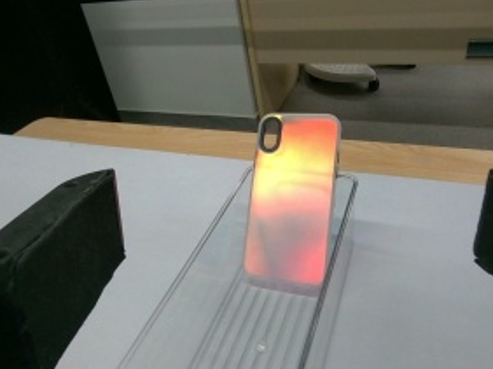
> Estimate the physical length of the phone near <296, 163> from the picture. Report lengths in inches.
Maybe 5.8 in.
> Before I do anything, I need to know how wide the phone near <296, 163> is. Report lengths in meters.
0.071 m or so.
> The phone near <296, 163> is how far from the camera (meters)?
I'd estimate 0.325 m.
